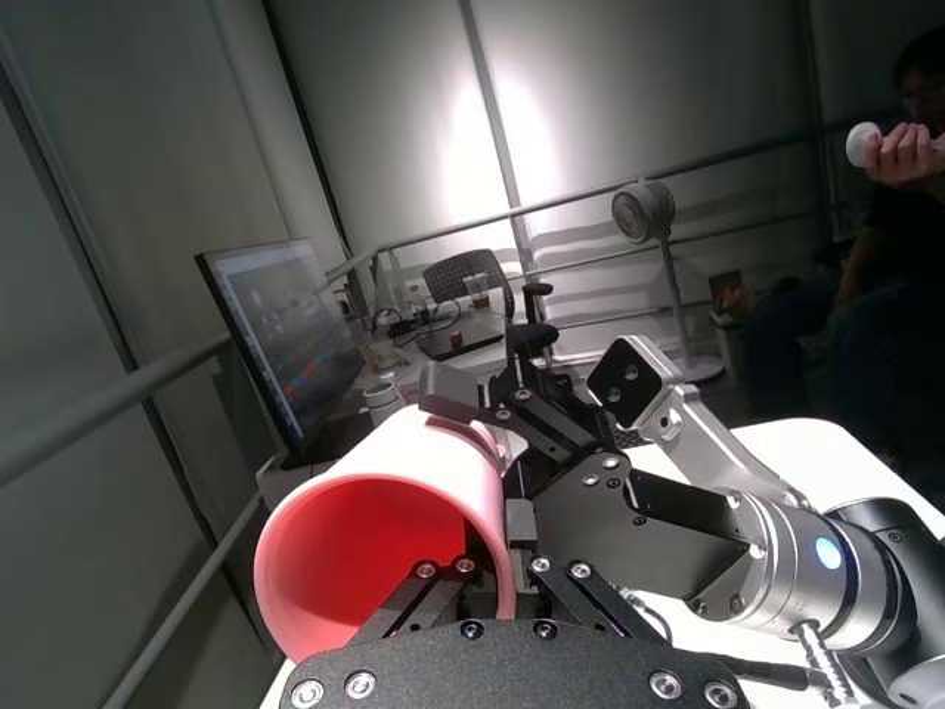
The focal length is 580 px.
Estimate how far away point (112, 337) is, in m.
1.200
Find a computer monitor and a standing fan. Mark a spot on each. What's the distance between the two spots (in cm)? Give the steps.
Computer monitor: pixel (279, 336), depth ≈ 107.3 cm
Standing fan: pixel (647, 206), depth ≈ 260.6 cm
Difference across the image ≈ 132.2 cm
Depth difference = 260.6 − 107.3 = 153.3 cm
Total distance = √(difference across the image² + depth difference²) = √(132.2² + 153.3²) = 202.4 cm
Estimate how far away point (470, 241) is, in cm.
320.2
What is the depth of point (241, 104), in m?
2.264
